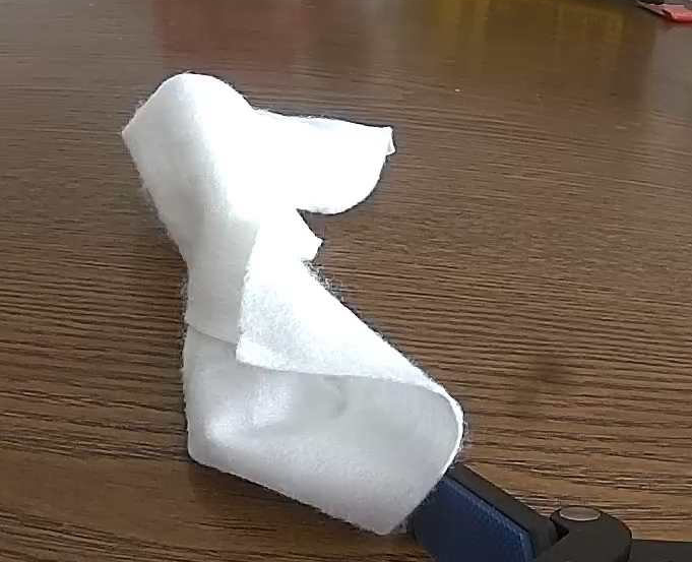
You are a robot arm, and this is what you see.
<question>What distance separates point (x=312, y=541) from the camera, in m? Just the number.</question>
<answer>0.150</answer>
<question>What distance separates point (x=64, y=417) from the camera, in m? Just the number.</question>
<answer>0.165</answer>
<question>What distance separates point (x=540, y=324) from the camera, in m? Just the number.</question>
<answer>0.219</answer>
<question>What distance separates point (x=553, y=491) from the camera, in m? Just the number.</question>
<answer>0.170</answer>
<question>What distance separates point (x=399, y=558) from the camera, in m? Just the number.</question>
<answer>0.150</answer>
<question>What distance separates point (x=184, y=215) from the camera, in m? Just the number.</question>
<answer>0.191</answer>
